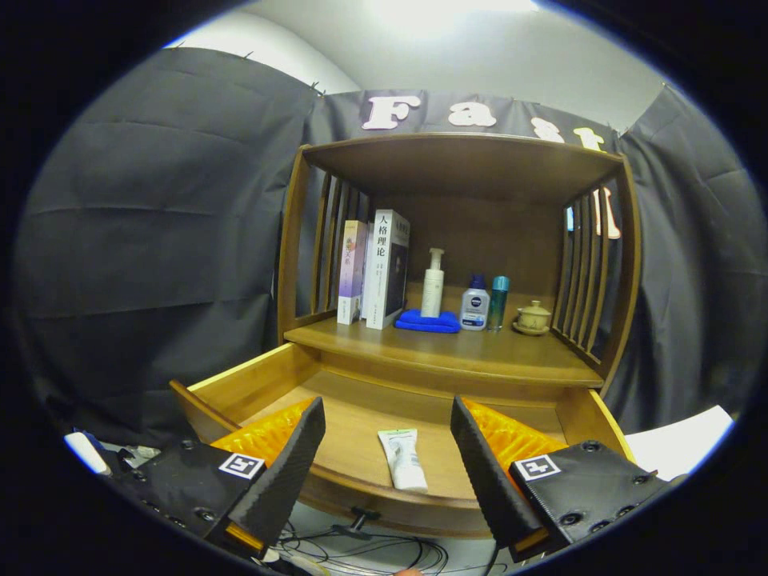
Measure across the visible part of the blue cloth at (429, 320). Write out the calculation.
Physical size ≈ 12.7 cm
Endpoints: (398, 318), (459, 323)
Size in pixels = √((459 − 398)² + (323 − 318)²) = 61 px
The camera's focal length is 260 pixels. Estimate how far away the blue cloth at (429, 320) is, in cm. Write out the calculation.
Depth = focal length × physical size / size in pixels = 260 × 12.7 / 61 = 54.1 cm
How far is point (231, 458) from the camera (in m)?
0.06
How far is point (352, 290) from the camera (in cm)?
52.5
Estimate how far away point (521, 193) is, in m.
0.50
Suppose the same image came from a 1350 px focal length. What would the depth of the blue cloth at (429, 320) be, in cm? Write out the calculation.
Depth = focal length × physical size / size in pixels = 1350 × 12.7 / 61 = 281.1 cm
